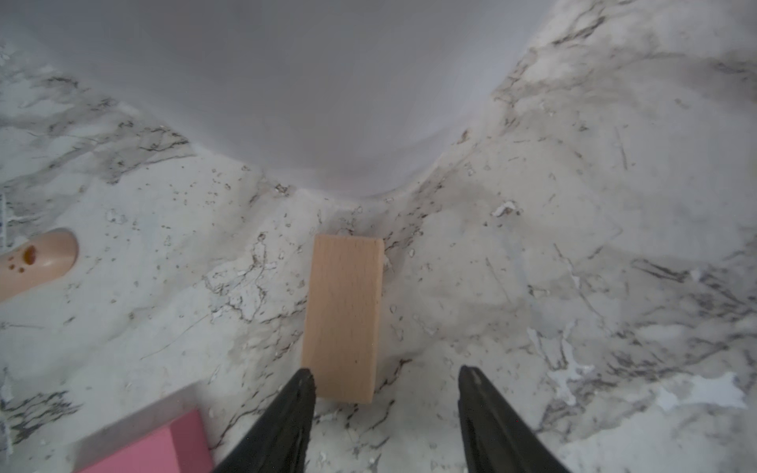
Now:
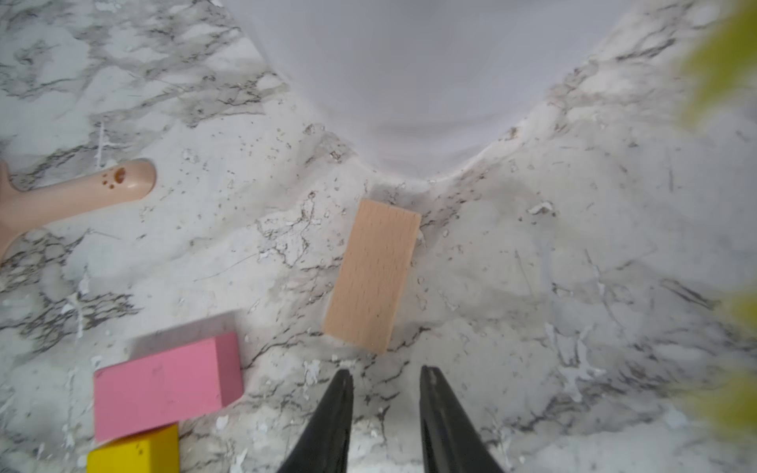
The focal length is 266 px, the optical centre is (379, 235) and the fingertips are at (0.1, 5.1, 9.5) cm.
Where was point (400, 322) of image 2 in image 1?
[379, 360]
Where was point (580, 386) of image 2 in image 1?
[571, 387]
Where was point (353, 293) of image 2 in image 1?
[325, 341]
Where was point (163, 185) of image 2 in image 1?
[88, 255]
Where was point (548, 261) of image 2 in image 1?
[520, 262]
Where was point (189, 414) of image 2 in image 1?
out of view
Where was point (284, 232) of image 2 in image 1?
[236, 284]
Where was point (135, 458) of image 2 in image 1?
out of view
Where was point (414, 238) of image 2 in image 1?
[380, 266]
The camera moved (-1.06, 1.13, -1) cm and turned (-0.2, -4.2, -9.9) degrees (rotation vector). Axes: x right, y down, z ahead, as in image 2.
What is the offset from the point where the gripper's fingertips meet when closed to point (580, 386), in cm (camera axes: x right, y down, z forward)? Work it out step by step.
In image 1: (571, 387)
Lens distortion: small
With the camera's turn undone = (571, 387) rotated by (0.2, 4.2, 9.9) degrees = (570, 428)
Shift in y = 428 - 386 = 42 px
Pixels from centre = 428 - 235 = 193 px
Depth = (focal length * move down - pixels from centre * move ahead) / shift = (266 * 1.13 - 193 * (-1)) / 42 = (300.58 - (-193)) / 42 = 493.58 / 42 = 11.8 cm
Right of the camera ~ 8.9 cm
Down from the camera ~ 6.3 cm
Offset = (right, down, depth) - fingertips = (8.9, 6.3, 11.8) - (0.1, 5.1, 9.5) = (8.8, 1.2, 2.3) cm
If I closed now, would that point be between the fingertips? no
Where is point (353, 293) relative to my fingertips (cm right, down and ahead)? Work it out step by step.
In image 1: (325, 341)
Lens distortion: small
With the camera's turn undone = (325, 341) rotated by (0.2, 4.2, 9.9) degrees = (328, 329)
Shift in y = 329 - 293 = 36 px
Pixels from centre = 329 - 235 = 94 px
Depth = (focal length * move down - pixels from centre * move ahead) / shift = (266 * 1.13 - 94 * (-1)) / 36 = (300.58 - (-94)) / 36 = 394.58 / 36 = 11.0 cm
Right of the camera ~ -1.1 cm
Down from the camera ~ 2.2 cm
Offset = (right, down, depth) - fingertips = (-1.1, 2.2, 11.0) - (0.1, 5.1, 9.5) = (-1.2, -2.9, 1.5) cm
If I closed now, would that point be between the fingertips? no
